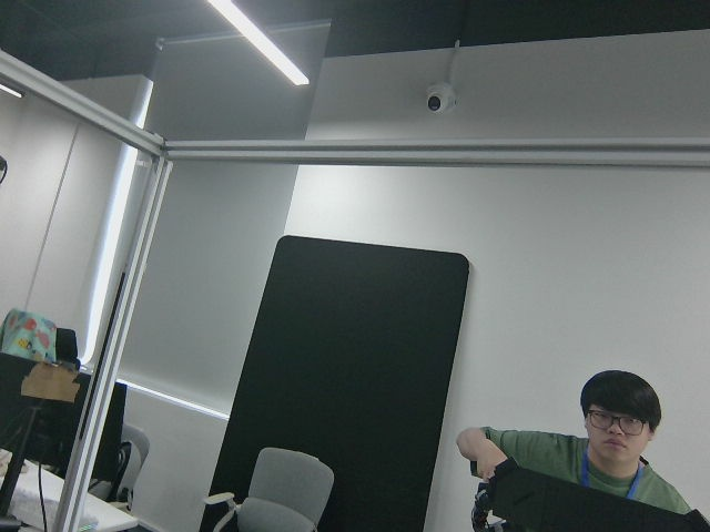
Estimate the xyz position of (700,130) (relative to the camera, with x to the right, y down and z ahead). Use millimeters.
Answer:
(1528, -615, 2274)

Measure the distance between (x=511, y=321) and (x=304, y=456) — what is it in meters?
1.193

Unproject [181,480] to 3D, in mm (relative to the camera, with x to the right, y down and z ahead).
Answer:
(-1045, 1271, 3093)

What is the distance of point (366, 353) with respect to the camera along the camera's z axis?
2611 mm

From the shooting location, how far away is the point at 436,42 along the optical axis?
2.867 meters

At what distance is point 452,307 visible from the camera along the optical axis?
2.507 meters

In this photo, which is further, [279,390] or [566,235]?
[279,390]

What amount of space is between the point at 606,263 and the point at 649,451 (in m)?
0.806

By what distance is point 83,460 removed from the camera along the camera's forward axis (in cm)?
127.7

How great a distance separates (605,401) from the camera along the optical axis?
1.405 meters

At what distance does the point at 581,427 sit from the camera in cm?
221.8

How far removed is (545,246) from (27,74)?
2.117m

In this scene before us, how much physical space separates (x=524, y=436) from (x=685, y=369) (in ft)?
3.152

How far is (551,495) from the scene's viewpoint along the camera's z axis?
1094 millimetres

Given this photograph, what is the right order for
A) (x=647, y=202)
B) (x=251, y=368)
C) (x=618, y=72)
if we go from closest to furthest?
(x=647, y=202) < (x=618, y=72) < (x=251, y=368)

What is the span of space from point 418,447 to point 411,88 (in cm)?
192.9

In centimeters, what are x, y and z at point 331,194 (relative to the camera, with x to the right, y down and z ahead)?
(-14.4, -43.8, 303.6)

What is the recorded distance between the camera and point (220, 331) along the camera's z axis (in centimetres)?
323.4

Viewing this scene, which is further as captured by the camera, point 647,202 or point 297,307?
point 297,307

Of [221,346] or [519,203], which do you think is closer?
[519,203]

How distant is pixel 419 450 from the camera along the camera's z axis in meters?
2.399

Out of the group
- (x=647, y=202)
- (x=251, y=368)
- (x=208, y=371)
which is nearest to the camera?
(x=647, y=202)

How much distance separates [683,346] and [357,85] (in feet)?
7.126
